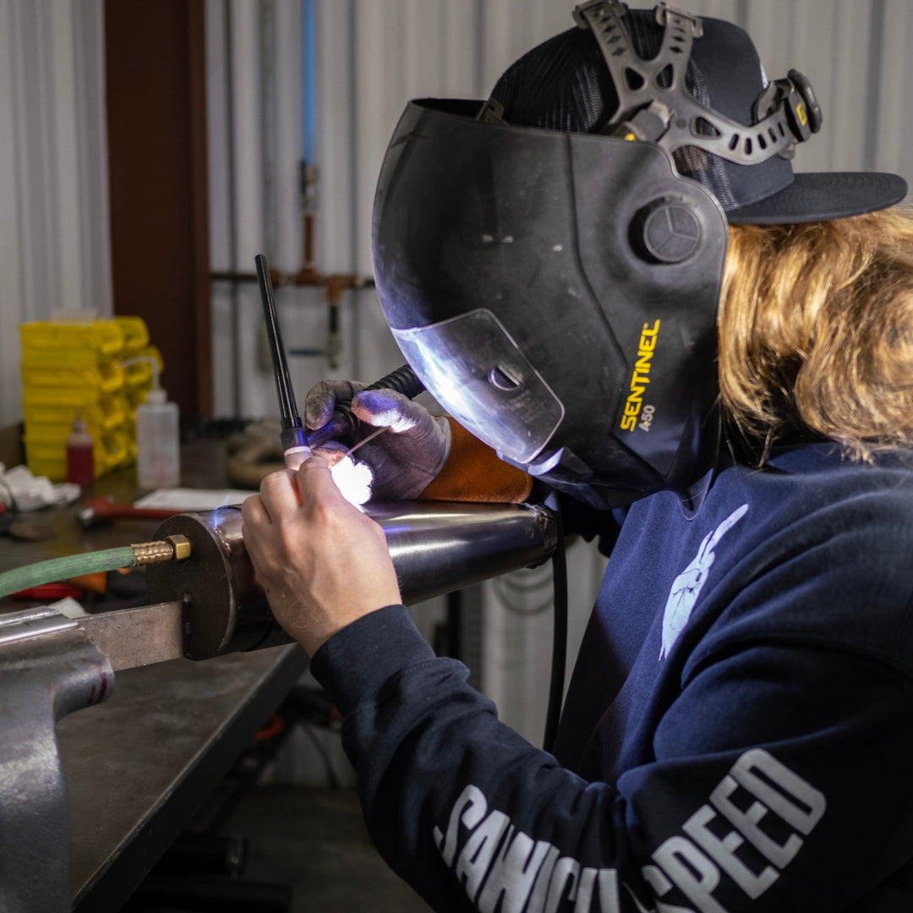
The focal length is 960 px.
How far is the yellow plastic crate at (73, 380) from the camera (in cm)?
227.1
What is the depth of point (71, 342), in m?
2.266
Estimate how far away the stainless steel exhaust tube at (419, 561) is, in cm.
91.7
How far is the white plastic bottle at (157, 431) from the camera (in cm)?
225.2
